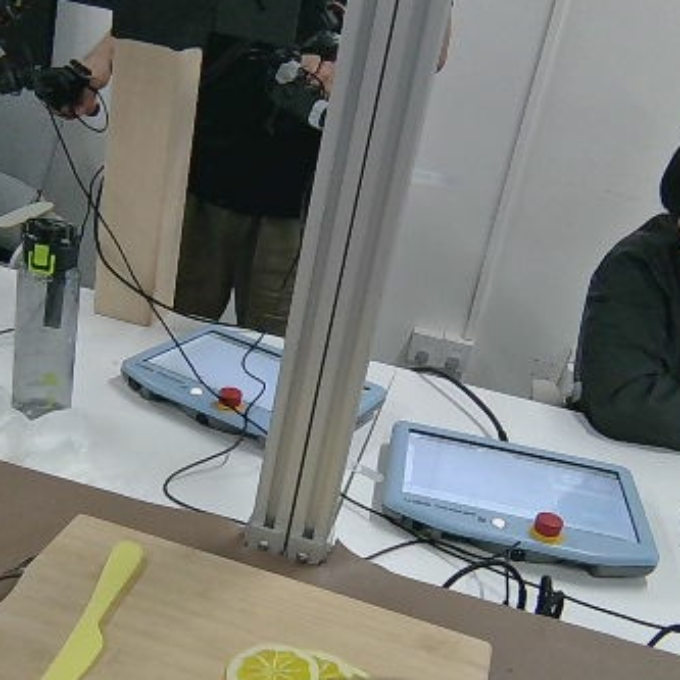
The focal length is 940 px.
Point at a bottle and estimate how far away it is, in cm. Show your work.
Position in the image: (50, 244)
Opposite edges: (42, 414), (50, 220)
Span in the image = √((50 − 42)² + (414 − 220)²) = 194 px
True span ≈ 22.4 cm
Depth = focal length × true span ÷ span in the image = 940 × 22.4 ÷ 194 = 108.5 cm
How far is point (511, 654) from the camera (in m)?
0.70
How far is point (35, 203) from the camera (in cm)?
239.4
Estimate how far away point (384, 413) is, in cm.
127.5
